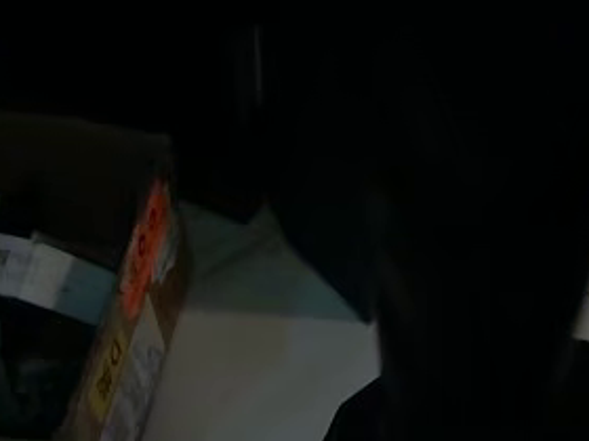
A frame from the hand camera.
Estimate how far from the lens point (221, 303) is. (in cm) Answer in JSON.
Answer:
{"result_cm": 86.2}
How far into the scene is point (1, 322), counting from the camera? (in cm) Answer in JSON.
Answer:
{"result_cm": 74.2}
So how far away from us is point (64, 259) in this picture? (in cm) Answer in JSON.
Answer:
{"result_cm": 74.0}
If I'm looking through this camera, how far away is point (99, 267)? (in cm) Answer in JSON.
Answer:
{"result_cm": 76.4}
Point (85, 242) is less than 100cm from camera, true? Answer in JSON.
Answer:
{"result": true}
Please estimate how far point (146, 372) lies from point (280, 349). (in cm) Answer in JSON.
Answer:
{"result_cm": 13.6}
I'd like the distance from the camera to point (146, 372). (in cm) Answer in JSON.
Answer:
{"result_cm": 74.9}
